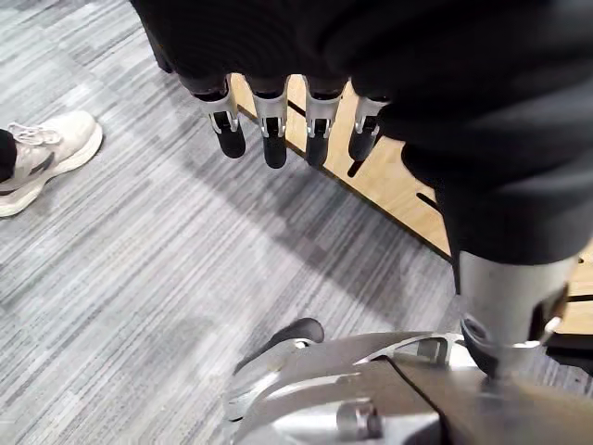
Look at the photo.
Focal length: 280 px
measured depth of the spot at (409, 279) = 0.622 m.
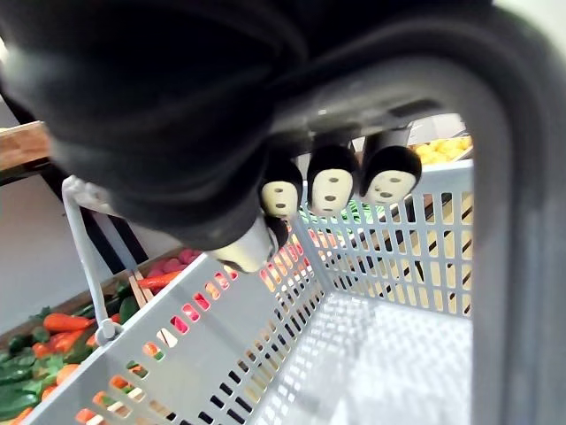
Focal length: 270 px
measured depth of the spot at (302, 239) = 0.350 m.
